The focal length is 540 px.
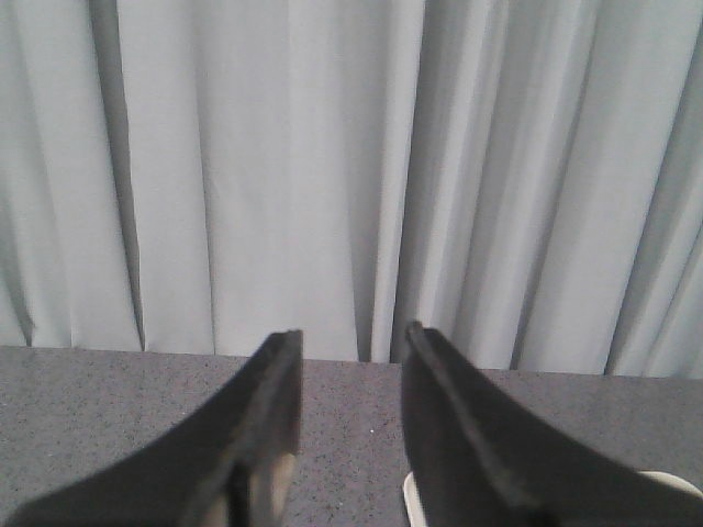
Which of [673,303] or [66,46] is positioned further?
[673,303]

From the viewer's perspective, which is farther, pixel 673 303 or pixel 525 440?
pixel 673 303

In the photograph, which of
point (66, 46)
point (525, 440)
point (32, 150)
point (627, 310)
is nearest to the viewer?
point (525, 440)

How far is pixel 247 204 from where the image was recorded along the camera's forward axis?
2.178 ft

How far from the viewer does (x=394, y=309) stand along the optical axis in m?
0.75

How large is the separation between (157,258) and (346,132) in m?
0.27

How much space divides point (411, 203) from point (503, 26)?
23.1cm

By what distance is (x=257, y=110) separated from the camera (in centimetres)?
62.3

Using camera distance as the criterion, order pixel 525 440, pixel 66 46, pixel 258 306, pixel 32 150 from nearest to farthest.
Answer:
pixel 525 440
pixel 66 46
pixel 32 150
pixel 258 306

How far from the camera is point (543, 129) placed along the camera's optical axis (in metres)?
0.64

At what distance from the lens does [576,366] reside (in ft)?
2.50

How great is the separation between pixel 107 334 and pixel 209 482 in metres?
0.69

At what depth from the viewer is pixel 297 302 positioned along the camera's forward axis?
0.70 m

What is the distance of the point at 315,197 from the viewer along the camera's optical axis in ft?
2.13

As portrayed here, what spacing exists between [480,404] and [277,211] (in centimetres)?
59.3

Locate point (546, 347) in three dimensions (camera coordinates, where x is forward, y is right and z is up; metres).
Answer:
(0.772, 0.277, -0.155)

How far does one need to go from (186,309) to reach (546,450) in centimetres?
65.4

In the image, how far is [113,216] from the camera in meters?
0.64

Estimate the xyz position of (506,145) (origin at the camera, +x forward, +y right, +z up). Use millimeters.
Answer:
(676, 193, 117)

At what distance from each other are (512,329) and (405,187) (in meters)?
0.26

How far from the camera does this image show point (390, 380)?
696 mm

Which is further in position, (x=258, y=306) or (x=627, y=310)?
(x=627, y=310)

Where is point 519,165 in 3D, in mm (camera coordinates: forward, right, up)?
(672, 207, 92)
